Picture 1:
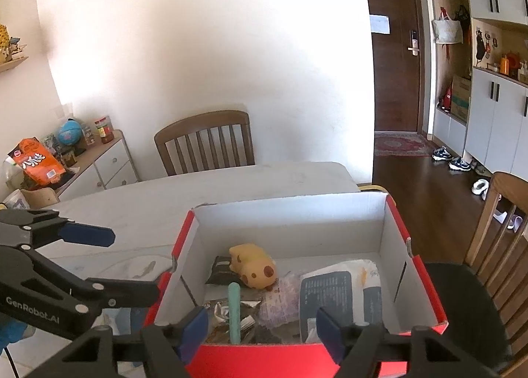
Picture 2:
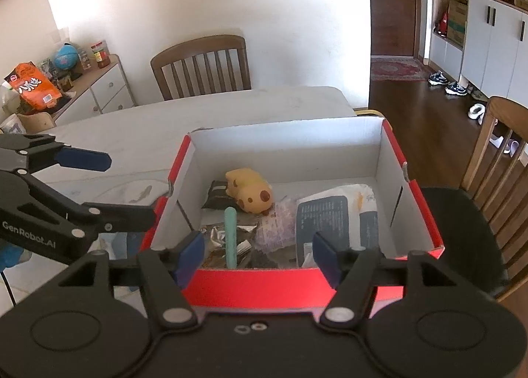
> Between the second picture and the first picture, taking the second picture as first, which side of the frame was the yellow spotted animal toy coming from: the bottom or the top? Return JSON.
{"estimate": "the top"}
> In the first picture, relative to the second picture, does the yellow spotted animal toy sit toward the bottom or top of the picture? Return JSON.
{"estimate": "bottom"}
